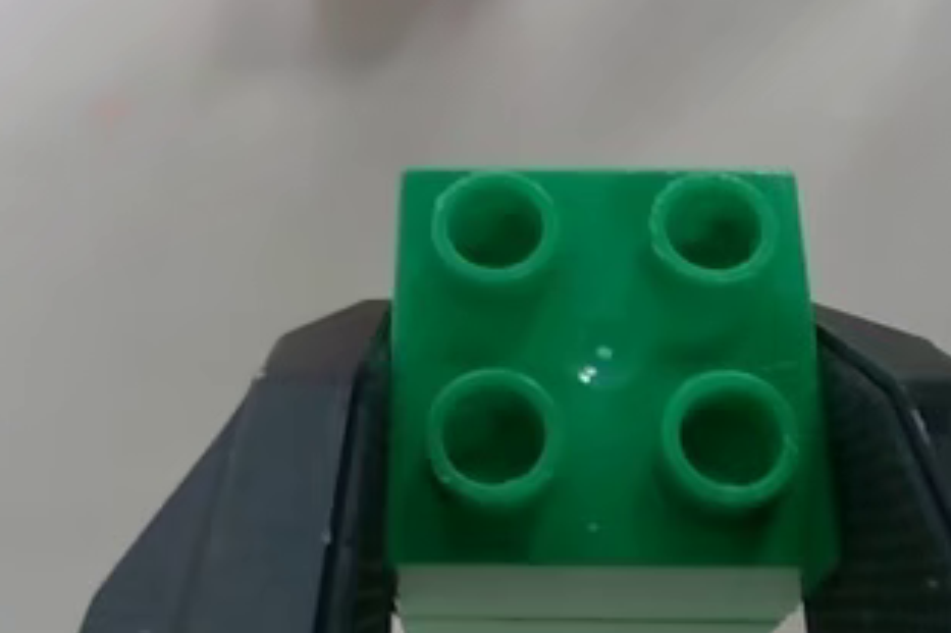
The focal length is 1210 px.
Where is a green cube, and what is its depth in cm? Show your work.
Pixel: (610, 484)
Opposite edges: (392, 414), (821, 414)
Span in the image = 821 - 392 = 429 px
Physical span ~ 2.9 cm
Depth = focal length * physical span / span in the image = 1210 * 2.9 / 429 = 8.2 cm
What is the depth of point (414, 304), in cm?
8.6
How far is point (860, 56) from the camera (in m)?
0.21
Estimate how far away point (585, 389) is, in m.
0.08
